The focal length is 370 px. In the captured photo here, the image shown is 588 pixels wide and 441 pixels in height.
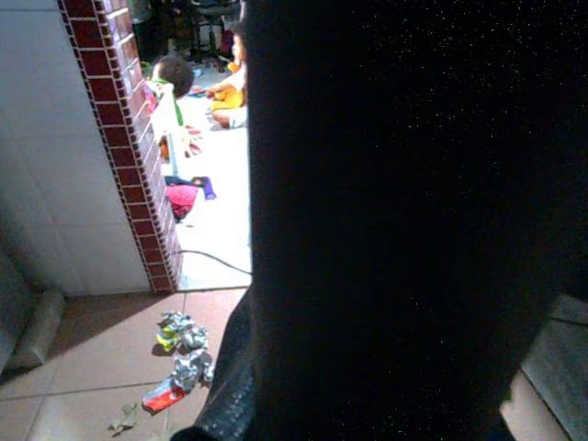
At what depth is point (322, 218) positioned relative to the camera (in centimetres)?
6.6

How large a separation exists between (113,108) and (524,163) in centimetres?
82.0

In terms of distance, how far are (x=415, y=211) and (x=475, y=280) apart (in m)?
0.02

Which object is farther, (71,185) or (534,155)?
(71,185)

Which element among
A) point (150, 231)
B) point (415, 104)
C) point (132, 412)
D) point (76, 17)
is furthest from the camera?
point (150, 231)

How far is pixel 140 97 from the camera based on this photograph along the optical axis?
85.8cm

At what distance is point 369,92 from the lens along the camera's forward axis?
0.199ft

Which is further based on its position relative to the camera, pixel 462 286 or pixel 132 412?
pixel 132 412

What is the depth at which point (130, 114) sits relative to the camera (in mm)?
765

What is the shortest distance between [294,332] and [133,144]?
823mm

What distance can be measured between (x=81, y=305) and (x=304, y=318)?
1.15m

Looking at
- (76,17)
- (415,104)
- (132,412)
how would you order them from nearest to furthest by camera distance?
1. (415,104)
2. (76,17)
3. (132,412)

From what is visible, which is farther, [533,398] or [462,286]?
[533,398]

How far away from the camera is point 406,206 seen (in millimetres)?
64

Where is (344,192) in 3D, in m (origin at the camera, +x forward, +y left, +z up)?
(0.065, -0.009, 0.004)

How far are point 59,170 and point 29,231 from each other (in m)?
0.21

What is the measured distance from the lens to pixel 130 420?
31.29 inches

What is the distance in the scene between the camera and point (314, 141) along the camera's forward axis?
0.210 feet

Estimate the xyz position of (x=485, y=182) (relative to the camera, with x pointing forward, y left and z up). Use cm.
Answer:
(6.3, -3.2, 0.6)

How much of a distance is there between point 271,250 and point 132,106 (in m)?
0.83

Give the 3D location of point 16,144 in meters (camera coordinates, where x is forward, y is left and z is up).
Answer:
(0.786, 0.584, 0.151)

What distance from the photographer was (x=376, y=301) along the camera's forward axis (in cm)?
6.9

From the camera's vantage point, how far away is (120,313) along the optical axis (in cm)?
101.3
